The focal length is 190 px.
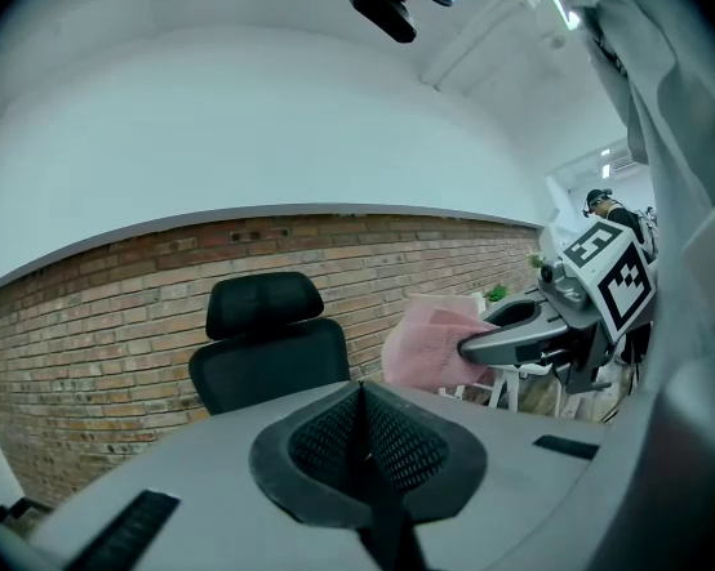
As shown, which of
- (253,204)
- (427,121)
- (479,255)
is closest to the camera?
(253,204)

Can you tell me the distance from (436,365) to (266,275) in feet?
2.005

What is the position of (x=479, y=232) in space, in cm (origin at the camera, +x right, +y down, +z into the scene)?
(108.4, -47.3, 153.1)

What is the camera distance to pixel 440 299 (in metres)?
0.185

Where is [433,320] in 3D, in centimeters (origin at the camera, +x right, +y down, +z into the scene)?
(7.4, 3.4, 18.2)

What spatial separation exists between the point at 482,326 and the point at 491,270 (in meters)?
1.730

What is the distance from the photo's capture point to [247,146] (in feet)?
2.230

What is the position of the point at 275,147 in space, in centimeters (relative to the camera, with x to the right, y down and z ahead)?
(-36.8, -62.3, 72.7)

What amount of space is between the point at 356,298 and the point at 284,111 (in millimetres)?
1042

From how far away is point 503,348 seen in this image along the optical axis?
0.148 meters

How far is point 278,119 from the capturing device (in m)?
0.743

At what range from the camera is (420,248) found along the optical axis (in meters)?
1.197

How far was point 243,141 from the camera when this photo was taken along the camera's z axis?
67.4 cm

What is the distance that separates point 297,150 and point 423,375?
38.76 inches

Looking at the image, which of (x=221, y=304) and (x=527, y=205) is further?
(x=527, y=205)

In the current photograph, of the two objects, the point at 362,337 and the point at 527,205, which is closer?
the point at 362,337

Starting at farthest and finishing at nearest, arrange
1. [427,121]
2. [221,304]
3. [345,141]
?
[427,121] → [345,141] → [221,304]

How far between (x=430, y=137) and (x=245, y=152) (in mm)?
1179

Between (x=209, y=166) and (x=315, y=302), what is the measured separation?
2.373 ft

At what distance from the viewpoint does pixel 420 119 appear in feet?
3.623

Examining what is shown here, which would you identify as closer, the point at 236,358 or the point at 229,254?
the point at 236,358

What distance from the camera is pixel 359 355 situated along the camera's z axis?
0.874m

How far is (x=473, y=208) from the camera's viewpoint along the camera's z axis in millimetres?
1209
